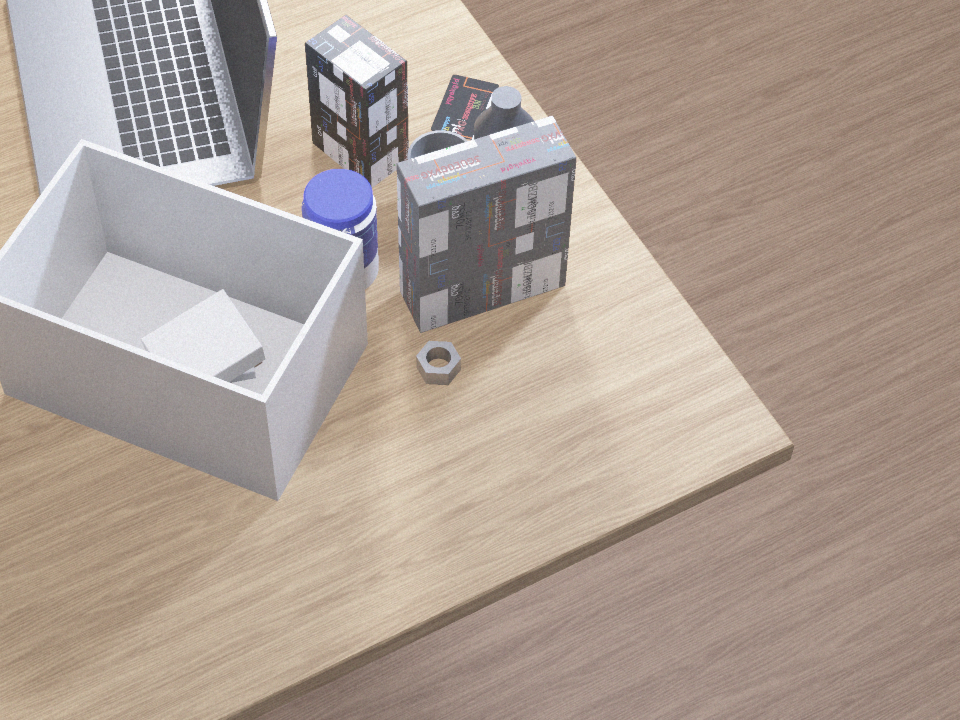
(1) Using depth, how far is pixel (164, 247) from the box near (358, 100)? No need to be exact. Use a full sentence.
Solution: The actual distance between pixel (164, 247) and the box near (358, 100) is close to 25cm.
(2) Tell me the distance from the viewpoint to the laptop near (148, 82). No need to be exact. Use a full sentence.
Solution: The z-distance from the camera to the laptop near (148, 82) is 217cm.
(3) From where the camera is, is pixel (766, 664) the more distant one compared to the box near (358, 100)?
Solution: yes
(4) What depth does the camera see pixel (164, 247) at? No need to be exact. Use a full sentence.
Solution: Pixel (164, 247) appears at a camera distance of 200cm.
